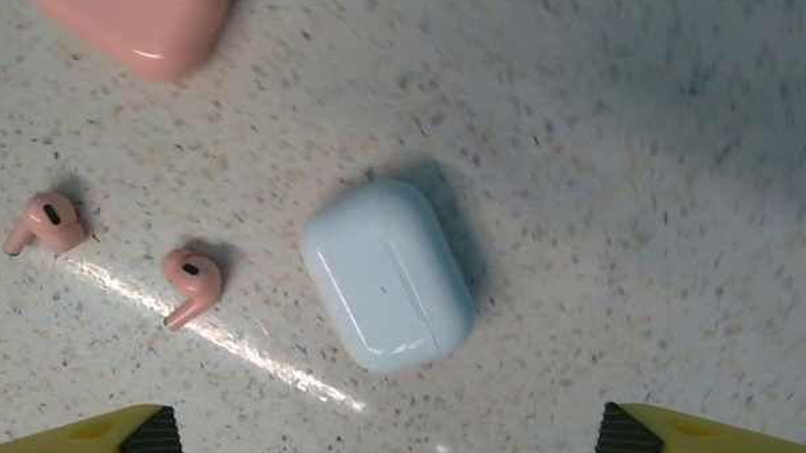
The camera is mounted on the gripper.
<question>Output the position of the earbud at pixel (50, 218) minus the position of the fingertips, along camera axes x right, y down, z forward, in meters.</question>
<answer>(-0.114, -0.041, 0.084)</answer>
